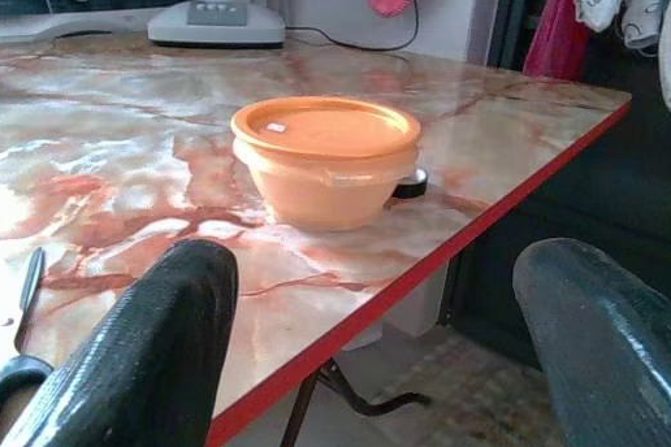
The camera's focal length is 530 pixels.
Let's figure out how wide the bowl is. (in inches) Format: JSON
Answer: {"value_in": 4.3}
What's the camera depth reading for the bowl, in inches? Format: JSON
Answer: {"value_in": 12.0}
